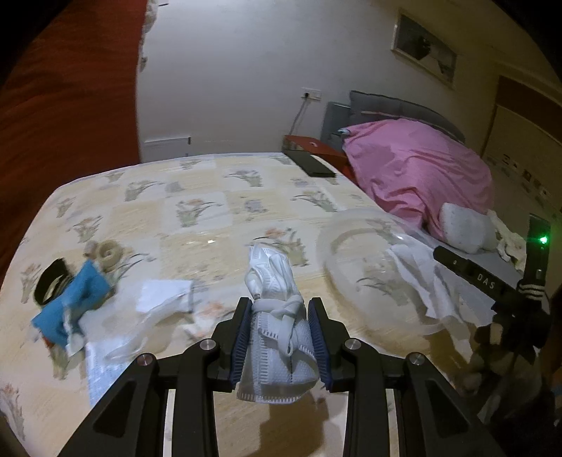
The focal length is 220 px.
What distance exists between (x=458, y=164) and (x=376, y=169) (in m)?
0.661

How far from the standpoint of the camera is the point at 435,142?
105.0cm

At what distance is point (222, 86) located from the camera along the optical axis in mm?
1251

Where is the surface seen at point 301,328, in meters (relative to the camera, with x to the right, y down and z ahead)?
(0.010, 0.041, 0.106)

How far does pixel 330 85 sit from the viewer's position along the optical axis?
1.396m

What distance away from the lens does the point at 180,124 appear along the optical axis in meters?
1.368

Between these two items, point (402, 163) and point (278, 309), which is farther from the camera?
point (402, 163)

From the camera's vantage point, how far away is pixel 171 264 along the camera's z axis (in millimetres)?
238

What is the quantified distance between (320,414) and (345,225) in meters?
0.285

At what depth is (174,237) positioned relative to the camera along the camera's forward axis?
270 millimetres

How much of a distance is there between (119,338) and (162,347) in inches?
1.97

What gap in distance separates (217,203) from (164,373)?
307 millimetres

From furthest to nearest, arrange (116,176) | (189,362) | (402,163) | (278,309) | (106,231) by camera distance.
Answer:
1. (402,163)
2. (116,176)
3. (106,231)
4. (278,309)
5. (189,362)

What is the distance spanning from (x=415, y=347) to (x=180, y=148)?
1.864 m

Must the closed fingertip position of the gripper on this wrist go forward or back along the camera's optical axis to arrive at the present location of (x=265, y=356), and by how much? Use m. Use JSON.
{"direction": "back", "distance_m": 0.038}

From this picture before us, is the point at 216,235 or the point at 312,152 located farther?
the point at 312,152

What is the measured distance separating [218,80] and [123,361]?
1.762 meters

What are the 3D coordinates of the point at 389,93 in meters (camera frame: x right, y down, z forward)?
(1.015, -1.466, 1.476)

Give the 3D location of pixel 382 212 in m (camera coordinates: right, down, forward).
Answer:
(0.207, -0.072, 0.408)

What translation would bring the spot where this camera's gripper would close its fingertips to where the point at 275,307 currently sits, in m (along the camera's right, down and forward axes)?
(-0.003, -0.003, -0.017)

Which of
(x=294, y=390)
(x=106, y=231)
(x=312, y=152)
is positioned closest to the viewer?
(x=294, y=390)

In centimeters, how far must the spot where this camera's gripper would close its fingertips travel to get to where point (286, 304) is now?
1.6

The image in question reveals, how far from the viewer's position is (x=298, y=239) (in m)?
0.309

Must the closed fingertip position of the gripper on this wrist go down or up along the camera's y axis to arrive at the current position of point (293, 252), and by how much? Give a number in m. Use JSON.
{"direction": "up", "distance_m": 0.029}

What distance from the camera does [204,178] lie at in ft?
1.295

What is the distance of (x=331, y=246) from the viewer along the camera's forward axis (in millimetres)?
308

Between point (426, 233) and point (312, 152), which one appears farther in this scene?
point (312, 152)
